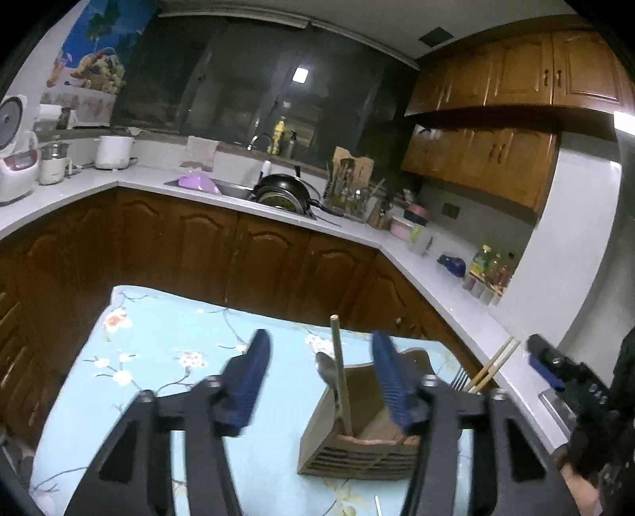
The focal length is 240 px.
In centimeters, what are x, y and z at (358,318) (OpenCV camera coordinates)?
(21.4, 24.4, 122.3)

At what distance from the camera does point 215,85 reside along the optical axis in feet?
4.143

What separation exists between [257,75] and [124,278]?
59.11 inches

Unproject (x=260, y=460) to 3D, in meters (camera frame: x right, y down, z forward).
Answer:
(-0.060, 0.208, 0.212)

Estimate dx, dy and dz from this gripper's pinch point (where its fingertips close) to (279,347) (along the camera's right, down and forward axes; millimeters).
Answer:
(-59, 92, 265)

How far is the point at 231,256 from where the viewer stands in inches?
42.91

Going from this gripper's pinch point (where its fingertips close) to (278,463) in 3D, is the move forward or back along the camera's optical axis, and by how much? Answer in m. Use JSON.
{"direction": "forward", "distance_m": 0.084}

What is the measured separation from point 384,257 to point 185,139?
56.51 inches

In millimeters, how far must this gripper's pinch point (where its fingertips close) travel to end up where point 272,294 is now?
1077

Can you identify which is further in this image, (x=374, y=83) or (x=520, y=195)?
(x=374, y=83)

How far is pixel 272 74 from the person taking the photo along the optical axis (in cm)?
130.4

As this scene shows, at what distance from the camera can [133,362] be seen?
10.05 inches

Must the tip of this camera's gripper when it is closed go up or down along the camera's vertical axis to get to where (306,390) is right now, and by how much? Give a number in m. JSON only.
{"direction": "down", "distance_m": 0.137}

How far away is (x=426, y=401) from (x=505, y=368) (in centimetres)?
65.7

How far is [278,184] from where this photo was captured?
50.26 inches

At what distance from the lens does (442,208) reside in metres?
1.626

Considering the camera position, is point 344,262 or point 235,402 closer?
point 235,402

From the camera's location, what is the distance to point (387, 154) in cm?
168.3

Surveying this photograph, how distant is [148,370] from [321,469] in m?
0.244

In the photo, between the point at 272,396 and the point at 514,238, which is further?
the point at 514,238

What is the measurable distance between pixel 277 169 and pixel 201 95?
0.787 meters

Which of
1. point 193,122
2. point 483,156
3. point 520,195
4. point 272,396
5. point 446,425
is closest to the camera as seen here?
point 446,425

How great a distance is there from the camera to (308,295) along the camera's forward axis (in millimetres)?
1211

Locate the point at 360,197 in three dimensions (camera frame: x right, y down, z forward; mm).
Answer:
(279, -451, 1525)

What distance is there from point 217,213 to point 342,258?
0.605m

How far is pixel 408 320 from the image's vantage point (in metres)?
0.986

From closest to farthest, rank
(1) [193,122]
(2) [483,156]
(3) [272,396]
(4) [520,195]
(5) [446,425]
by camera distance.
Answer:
1. (5) [446,425]
2. (3) [272,396]
3. (4) [520,195]
4. (2) [483,156]
5. (1) [193,122]
